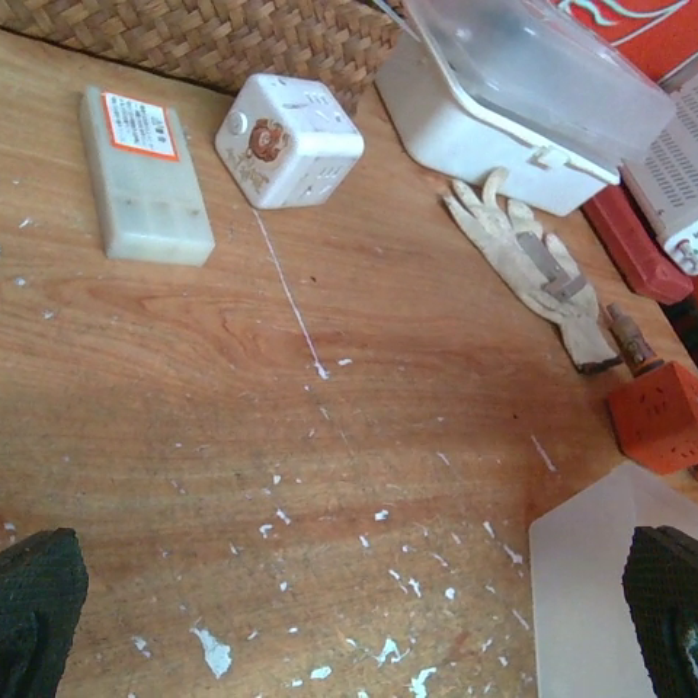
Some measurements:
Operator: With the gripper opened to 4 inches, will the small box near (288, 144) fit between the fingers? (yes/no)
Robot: yes
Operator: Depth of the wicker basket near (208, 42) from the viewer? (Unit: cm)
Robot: 33.0 centimetres
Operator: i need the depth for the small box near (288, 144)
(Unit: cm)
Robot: 30.0 centimetres
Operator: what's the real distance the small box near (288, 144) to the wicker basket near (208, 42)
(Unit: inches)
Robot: 3.6 inches
